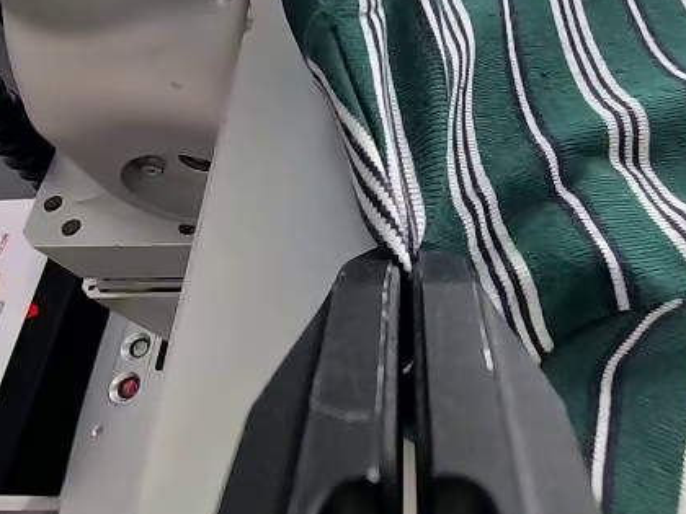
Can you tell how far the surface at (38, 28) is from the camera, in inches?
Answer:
6.6
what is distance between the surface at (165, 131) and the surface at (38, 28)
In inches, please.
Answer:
1.9
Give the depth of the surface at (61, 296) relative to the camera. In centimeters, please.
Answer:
64.4
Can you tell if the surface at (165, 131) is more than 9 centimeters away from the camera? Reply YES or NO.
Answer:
YES
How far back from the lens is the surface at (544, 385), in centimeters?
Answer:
6.0
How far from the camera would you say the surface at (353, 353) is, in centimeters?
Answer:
6.5
